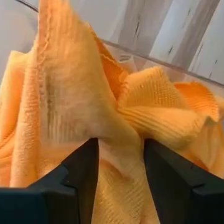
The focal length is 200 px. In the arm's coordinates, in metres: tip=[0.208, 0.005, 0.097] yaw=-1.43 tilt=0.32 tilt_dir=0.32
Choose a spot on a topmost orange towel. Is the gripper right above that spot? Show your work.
Topmost orange towel: pixel (67, 93)
Spot straight below the gripper: (123, 148)
Gap right in the image ≈ -0.029 m
Gap up in the image ≈ 0.029 m
Image right, in the arm's axes = (cos(yaw), sin(yaw)) = (cos(-1.43), sin(-1.43)) = (0.140, -0.990)
Image up, in the arm's axes = (-sin(yaw), cos(yaw)) = (0.990, 0.140)
Move = gap right × image right + gap up × image up = -0.029 × (0.140, -0.990) + 0.029 × (0.990, 0.140) = (0.025, 0.033) m
New position = tip + move = (0.208, 0.005) + (0.025, 0.033) = (0.233, 0.038) m
Length of the move = √(0.025² + 0.033²) = 0.041 m
Lined up (within 0.02 m)? 0.041 ≥ 0.02, so no
